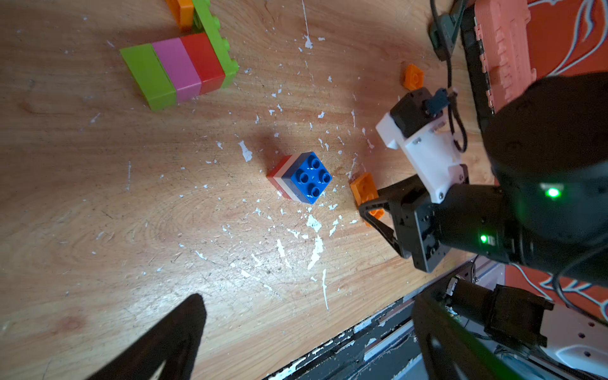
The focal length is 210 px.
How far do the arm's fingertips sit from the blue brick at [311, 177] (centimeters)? 10.5
